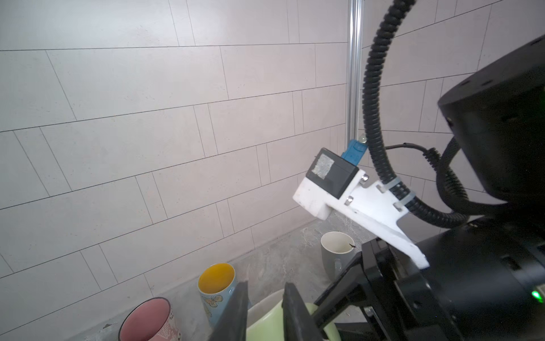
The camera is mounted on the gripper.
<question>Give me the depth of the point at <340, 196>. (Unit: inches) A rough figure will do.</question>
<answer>6 in.</answer>
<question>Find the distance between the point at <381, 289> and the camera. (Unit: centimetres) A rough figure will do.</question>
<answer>That's 12 cm.</answer>
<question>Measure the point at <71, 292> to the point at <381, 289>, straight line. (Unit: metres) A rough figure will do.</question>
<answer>That's roughly 0.67 m.</answer>
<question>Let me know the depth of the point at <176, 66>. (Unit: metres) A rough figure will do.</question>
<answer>Estimated at 0.45 m.</answer>
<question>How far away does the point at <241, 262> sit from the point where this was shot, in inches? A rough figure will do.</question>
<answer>It's roughly 24 in from the lens.</answer>
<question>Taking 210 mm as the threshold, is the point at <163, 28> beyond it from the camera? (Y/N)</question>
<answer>Y</answer>
